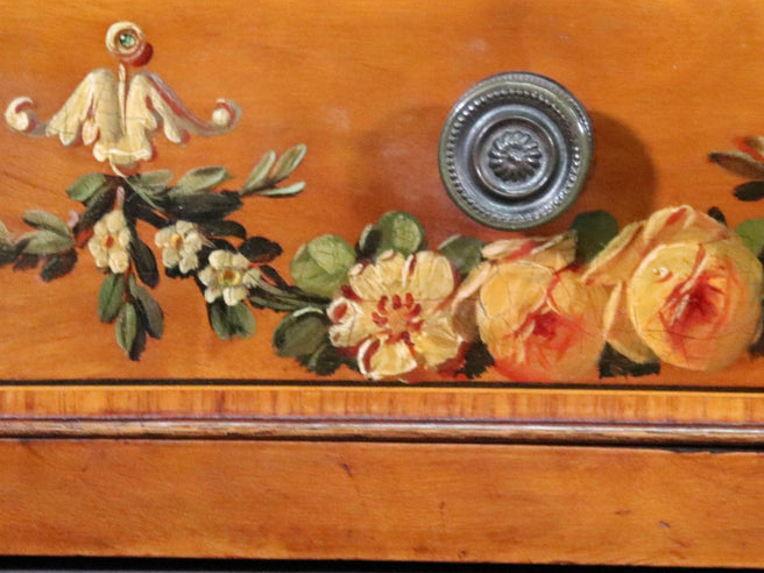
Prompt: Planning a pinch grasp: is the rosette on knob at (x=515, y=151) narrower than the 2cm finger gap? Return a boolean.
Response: False

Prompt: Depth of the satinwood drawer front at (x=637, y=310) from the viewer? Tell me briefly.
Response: The satinwood drawer front at (x=637, y=310) sits about 43.3cm away.

